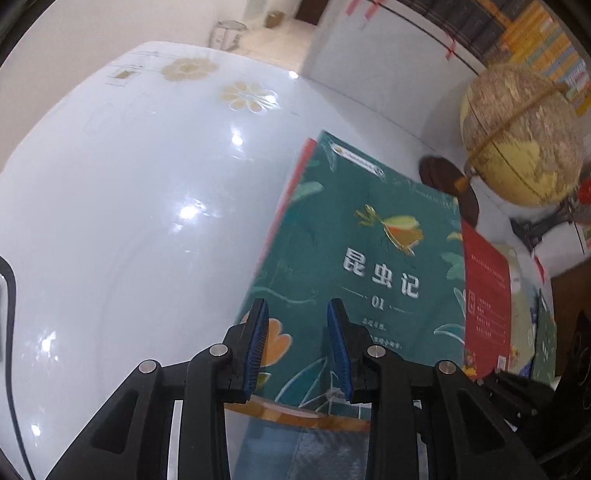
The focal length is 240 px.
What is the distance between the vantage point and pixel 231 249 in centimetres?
17.9

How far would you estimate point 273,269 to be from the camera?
152 mm

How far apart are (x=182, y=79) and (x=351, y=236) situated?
0.30 meters

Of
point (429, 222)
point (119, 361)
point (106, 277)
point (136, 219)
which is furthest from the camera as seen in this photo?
point (429, 222)

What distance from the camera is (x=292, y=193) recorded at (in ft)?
0.57

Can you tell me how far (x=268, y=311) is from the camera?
127 millimetres

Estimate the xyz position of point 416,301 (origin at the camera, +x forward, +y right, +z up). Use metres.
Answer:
(0.165, 0.094, -0.047)

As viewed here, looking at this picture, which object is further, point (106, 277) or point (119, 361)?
point (106, 277)

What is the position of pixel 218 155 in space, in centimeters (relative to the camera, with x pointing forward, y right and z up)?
(21.1, -7.4, 8.1)

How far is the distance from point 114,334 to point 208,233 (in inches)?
4.31

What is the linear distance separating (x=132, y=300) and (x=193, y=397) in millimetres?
122

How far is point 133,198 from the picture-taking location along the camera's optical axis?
17.0 centimetres

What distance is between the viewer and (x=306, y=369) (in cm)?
12.7

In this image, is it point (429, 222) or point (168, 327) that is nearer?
point (168, 327)

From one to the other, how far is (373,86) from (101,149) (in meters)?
0.38

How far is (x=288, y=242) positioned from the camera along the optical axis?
16.3cm

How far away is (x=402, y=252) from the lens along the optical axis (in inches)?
7.11

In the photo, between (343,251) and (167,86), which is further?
(167,86)

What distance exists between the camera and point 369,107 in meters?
0.34

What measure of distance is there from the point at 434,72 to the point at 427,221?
244 millimetres

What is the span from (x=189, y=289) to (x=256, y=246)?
0.06 meters

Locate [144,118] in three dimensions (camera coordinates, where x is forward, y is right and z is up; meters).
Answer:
(0.207, -0.171, 0.139)

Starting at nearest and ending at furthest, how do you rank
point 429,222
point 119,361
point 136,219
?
point 119,361 → point 136,219 → point 429,222
